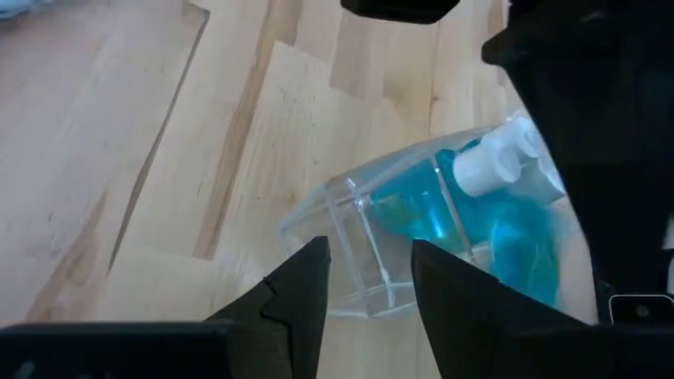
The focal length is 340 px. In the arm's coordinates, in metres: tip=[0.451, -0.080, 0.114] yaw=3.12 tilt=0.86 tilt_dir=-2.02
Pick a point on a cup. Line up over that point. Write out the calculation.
Cup: pixel (358, 237)
Spot straight below the gripper: (283, 290)
Gap right in the picture ~ 0.047 m
Gap up in the picture ~ 0.035 m
Picture right, in the arm's axes = (cos(yaw), sin(yaw)) = (cos(3.12), sin(3.12)) = (-1.000, 0.022)
Picture up, in the arm's axes = (-sin(yaw), cos(yaw)) = (-0.022, -1.000)
Move = gap right * picture right + gap up * picture up = 0.047 * (-1.000, 0.022) + 0.035 * (-0.022, -1.000) = (-0.048, -0.034) m
Goal = tip + move = (0.451, -0.080) + (-0.048, -0.034) = (0.403, -0.114) m
Length of the move = sqrt((-0.048)**2 + (-0.034)**2) = 0.059 m
Lined up already (within 0.02 m)? 0.059 >= 0.02, so no
